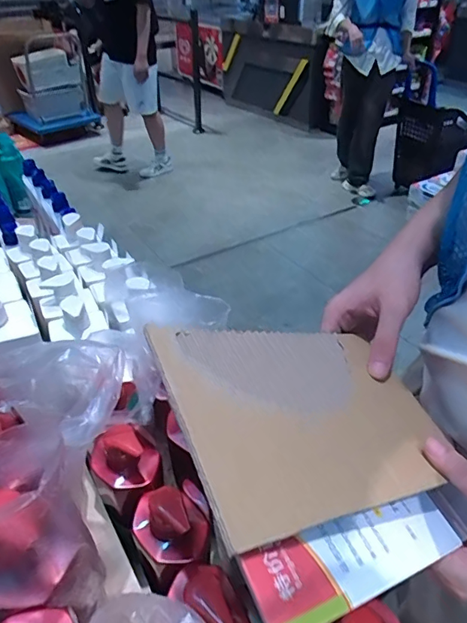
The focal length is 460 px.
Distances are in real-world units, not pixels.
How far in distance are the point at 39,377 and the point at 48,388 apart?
11 millimetres

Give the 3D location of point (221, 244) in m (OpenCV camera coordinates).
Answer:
(-0.074, -0.400, 2.773)

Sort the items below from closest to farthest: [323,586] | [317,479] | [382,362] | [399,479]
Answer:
[323,586] → [317,479] → [399,479] → [382,362]

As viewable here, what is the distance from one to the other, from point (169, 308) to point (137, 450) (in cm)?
18.6

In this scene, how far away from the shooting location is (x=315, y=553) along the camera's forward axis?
0.266 m

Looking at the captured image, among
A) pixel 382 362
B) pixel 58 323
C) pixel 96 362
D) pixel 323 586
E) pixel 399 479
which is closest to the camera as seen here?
pixel 323 586

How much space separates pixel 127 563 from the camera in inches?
19.18

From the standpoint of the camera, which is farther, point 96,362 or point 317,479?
point 96,362

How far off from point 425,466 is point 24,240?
0.748 m

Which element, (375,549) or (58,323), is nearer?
(375,549)

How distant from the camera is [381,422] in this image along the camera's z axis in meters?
0.362

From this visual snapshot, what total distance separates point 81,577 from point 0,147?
4.692 feet

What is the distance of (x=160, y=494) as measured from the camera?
446 millimetres

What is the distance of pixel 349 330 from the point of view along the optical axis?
454mm

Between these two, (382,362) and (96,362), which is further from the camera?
(382,362)

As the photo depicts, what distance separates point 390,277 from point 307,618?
29.6cm

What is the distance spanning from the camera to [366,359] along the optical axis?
0.426m

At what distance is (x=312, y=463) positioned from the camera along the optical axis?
0.295 metres

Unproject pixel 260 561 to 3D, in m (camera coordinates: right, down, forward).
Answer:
(0.014, 0.130, 0.242)

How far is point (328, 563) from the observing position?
0.266 m

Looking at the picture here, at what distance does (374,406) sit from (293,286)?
208.1 cm

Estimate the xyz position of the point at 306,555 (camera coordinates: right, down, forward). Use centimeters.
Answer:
(4.1, 13.7, 26.1)

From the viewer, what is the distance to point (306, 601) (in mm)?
238
